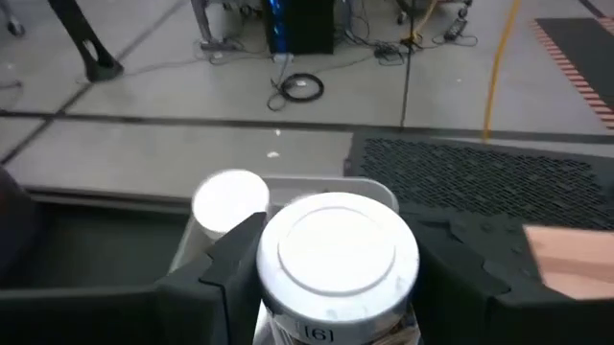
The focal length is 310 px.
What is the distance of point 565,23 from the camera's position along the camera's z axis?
2.39 m

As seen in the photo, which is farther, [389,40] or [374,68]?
[389,40]

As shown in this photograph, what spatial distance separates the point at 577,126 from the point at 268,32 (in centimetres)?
193.9

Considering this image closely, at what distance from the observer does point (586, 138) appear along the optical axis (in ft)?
5.08

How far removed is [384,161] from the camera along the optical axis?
727 mm

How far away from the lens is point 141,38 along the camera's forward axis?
2618mm

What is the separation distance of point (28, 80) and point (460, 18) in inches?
130.54

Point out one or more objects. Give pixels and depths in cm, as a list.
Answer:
- white cap [336, 251]: 8.6 cm

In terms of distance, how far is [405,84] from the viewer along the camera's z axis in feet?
6.33

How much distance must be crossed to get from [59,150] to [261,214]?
2.11m

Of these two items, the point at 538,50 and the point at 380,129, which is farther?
the point at 538,50

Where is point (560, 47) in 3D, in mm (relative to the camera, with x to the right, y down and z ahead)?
(1773, -891, 2155)

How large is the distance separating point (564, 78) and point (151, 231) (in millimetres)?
2467

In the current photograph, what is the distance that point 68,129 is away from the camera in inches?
71.91

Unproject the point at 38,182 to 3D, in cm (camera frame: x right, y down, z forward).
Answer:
(-136.0, 4.2, 154.7)

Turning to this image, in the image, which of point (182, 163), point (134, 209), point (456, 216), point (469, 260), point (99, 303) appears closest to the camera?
point (99, 303)

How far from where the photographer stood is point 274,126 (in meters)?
1.74

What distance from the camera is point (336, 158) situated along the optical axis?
154.1 cm
